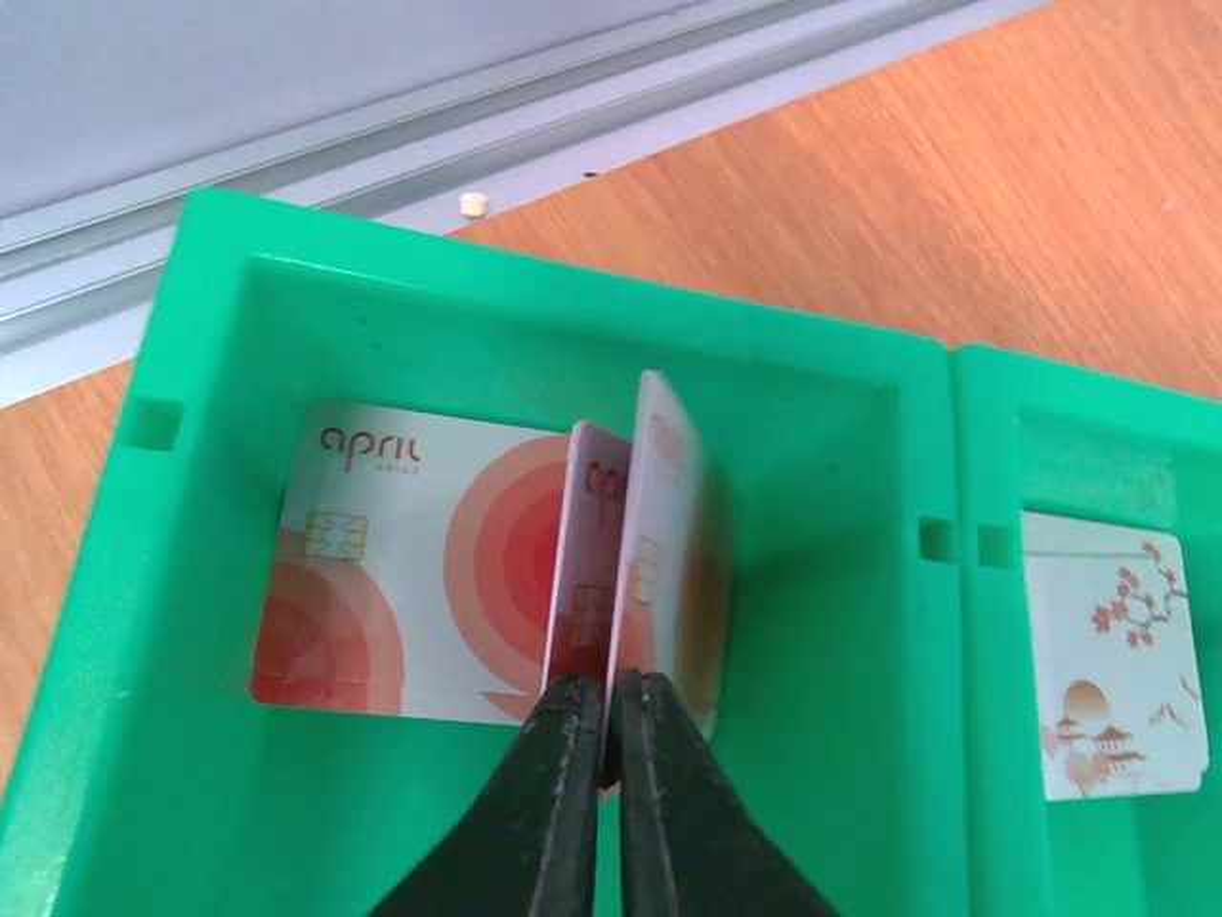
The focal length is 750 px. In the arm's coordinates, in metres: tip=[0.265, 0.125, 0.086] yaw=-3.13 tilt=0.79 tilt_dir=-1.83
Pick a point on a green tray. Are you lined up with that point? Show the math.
Green tray: at (841, 402)
Going straight down, the gripper lands at: (610, 717)
Error right in the image ~ 0.042 m
Error up in the image ~ 0.051 m
Image right, in the arm's axes = (cos(yaw), sin(yaw)) = (cos(-3.13), sin(-3.13)) = (-1.000, -0.012)
Image up, in the arm's axes = (-sin(yaw), cos(yaw)) = (0.012, -1.000)
Move = error right * image right + error up * image up = 0.042 * (-1.000, -0.012) + 0.051 * (0.012, -1.000) = (-0.041, -0.052) m
Target = tip + move = (0.265, 0.125) + (-0.041, -0.052) = (0.224, 0.073) m
Distance to move = sqrt((-0.041)**2 + (-0.052)**2) = 0.066 m
Lined up (within 0.02 m)? 0.066 >= 0.02, so no
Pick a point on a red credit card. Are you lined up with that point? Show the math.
Red credit card: at (392, 574)
Going straight down, the gripper lands at: (610, 717)
Error right in the image ~ -0.030 m
Error up in the image ~ 0.023 m
Image right, in the arm's axes = (cos(yaw), sin(yaw)) = (cos(-3.13), sin(-3.13)) = (-1.000, -0.012)
Image up, in the arm's axes = (-sin(yaw), cos(yaw)) = (0.012, -1.000)
Move = error right * image right + error up * image up = -0.030 * (-1.000, -0.012) + 0.023 * (0.012, -1.000) = (0.030, -0.023) m
Target = tip + move = (0.265, 0.125) + (0.030, -0.023) = (0.295, 0.102) m
Distance to move = sqrt(0.030**2 + (-0.023)**2) = 0.038 m
Lined up (within 0.02 m)? 0.038 >= 0.02, so no
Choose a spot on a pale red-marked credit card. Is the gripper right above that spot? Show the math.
Pale red-marked credit card: at (638, 516)
Going straight down, the gripper lands at: (610, 717)
Error right in the image ~ 0.001 m
Error up in the image ~ 0.024 m
Image right, in the arm's axes = (cos(yaw), sin(yaw)) = (cos(-3.13), sin(-3.13)) = (-1.000, -0.012)
Image up, in the arm's axes = (-sin(yaw), cos(yaw)) = (0.012, -1.000)
Move = error right * image right + error up * image up = 0.001 * (-1.000, -0.012) + 0.024 * (0.012, -1.000) = (-0.001, -0.024) m
Target = tip + move = (0.265, 0.125) + (-0.001, -0.024) = (0.264, 0.101) m
Distance to move = sqrt((-0.001)**2 + (-0.024)**2) = 0.024 m
Lined up (within 0.02 m)? 0.024 >= 0.02, so no
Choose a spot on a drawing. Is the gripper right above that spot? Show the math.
Drawing: at (1127, 648)
Going straight down, the gripper lands at: (610, 717)
Error right in the image ~ 0.141 m
Error up in the image ~ 0.013 m
Image right, in the arm's axes = (cos(yaw), sin(yaw)) = (cos(-3.13), sin(-3.13)) = (-1.000, -0.012)
Image up, in the arm's axes = (-sin(yaw), cos(yaw)) = (0.012, -1.000)
Move = error right * image right + error up * image up = 0.141 * (-1.000, -0.012) + 0.013 * (0.012, -1.000) = (-0.141, -0.015) m
Target = tip + move = (0.265, 0.125) + (-0.141, -0.015) = (0.124, 0.110) m
Distance to move = sqrt((-0.141)**2 + (-0.015)**2) = 0.142 m
Lined up (within 0.02 m)? 0.142 >= 0.02, so no
